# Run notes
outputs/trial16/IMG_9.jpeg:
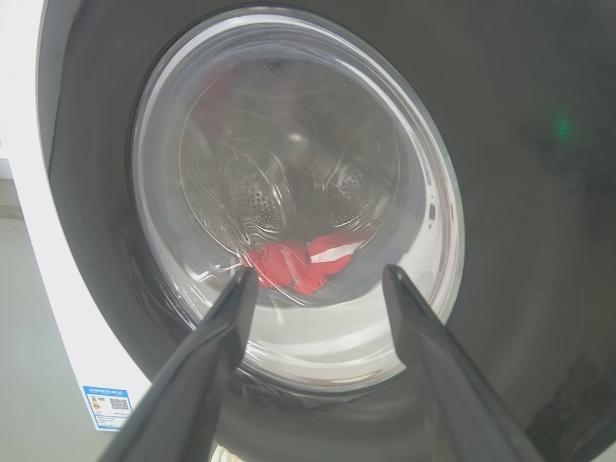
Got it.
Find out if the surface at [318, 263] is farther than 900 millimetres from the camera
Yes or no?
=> No
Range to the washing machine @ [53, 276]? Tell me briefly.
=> Maybe 385 millimetres.
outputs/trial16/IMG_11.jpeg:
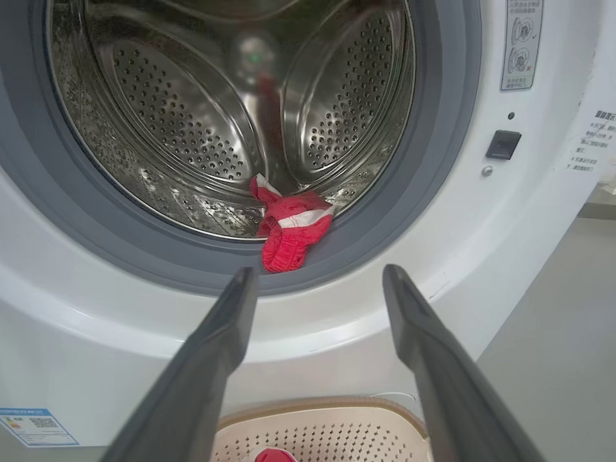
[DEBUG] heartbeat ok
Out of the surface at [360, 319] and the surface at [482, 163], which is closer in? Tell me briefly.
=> the surface at [482, 163]
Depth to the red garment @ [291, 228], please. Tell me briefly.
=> About 322 millimetres.
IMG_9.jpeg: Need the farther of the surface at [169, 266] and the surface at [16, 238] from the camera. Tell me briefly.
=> The surface at [16, 238] is further away.
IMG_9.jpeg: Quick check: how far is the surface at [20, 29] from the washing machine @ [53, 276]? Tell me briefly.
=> About 267 millimetres.
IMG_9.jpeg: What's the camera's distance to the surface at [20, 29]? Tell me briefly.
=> 283 millimetres from the camera.
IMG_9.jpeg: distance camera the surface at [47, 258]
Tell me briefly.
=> Roughly 375 millimetres.
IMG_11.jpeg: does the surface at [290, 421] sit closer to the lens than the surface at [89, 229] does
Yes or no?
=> No
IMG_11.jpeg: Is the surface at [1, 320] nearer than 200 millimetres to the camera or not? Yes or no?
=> No
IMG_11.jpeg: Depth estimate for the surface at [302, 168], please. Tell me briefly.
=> The surface at [302, 168] sits about 615 millimetres away.
